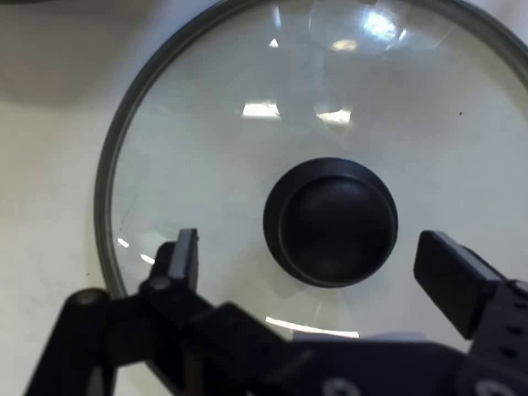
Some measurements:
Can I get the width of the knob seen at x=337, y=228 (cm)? 6.1
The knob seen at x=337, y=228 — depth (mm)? 176
